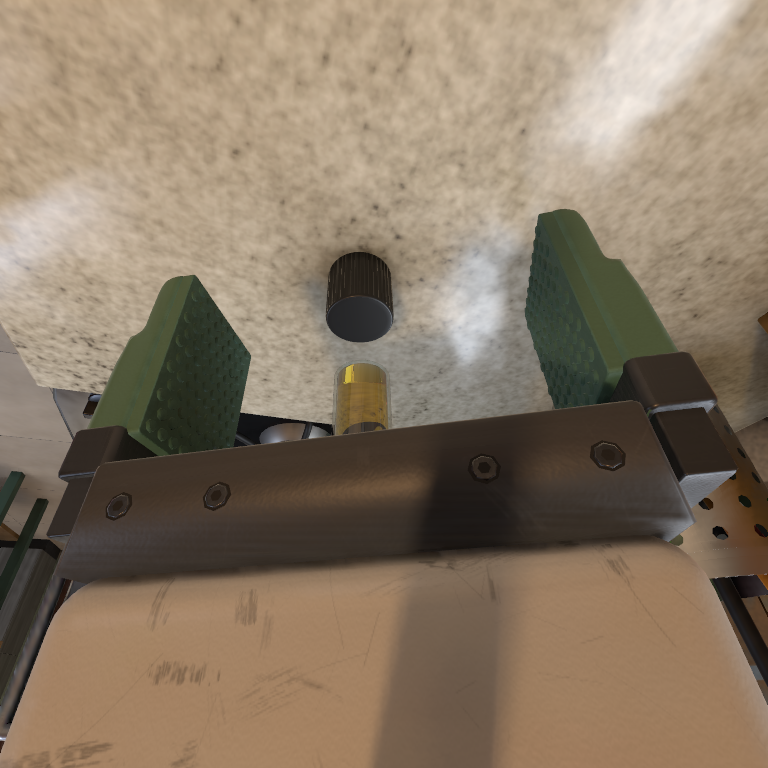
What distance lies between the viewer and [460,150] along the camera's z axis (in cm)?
18.5

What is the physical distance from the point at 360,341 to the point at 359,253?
0.048 m

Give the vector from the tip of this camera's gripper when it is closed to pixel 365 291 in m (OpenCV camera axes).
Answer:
(-0.005, -0.019, 0.080)

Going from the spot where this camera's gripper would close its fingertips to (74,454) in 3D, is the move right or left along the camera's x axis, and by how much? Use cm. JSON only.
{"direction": "left", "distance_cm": 6.0}

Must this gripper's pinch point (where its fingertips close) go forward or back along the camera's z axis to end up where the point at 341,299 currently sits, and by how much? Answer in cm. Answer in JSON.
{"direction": "forward", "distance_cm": 8.0}

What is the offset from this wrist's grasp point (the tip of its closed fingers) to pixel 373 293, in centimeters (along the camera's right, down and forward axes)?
(-0.1, -1.8, 8.1)

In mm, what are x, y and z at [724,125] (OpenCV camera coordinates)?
(147, -112, 180)

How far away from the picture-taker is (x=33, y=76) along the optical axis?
0.158 metres

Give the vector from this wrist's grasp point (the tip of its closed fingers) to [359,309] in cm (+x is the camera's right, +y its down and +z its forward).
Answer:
(-0.9, -1.1, 8.5)

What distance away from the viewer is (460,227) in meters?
0.217

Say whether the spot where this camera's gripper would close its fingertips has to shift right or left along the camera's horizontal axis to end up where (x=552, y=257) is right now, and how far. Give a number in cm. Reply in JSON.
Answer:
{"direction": "right", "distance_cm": 4.5}

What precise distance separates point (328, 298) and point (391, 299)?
1.32 inches

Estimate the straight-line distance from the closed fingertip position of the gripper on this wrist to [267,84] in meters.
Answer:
0.105

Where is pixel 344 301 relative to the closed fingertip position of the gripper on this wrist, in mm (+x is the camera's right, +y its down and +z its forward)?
(-16, -14, 81)

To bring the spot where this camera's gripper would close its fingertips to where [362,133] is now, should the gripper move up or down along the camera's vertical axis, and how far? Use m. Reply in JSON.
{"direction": "up", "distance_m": 0.080}

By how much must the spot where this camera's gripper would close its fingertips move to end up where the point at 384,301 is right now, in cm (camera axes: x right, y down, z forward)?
(0.4, -1.5, 8.4)

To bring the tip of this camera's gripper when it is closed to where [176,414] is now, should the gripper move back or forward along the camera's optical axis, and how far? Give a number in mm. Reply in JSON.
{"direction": "back", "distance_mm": 26}

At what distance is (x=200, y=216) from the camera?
20.7cm

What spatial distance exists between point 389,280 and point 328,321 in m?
0.041

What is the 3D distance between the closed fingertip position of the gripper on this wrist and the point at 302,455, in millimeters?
71
